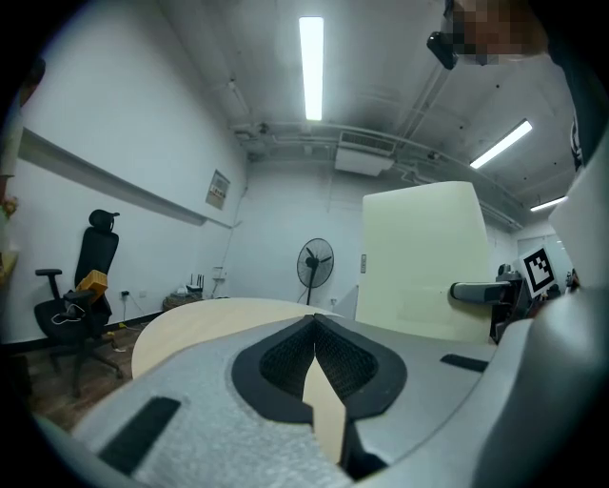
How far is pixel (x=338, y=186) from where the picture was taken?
roughly 2.678m
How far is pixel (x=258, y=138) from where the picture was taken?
roughly 2.177m
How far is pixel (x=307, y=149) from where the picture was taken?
roughly 2.502m
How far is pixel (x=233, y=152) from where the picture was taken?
roughly 2.151m
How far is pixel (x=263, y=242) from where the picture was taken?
roughly 2.620m
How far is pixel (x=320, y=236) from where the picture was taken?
roughly 2.586m
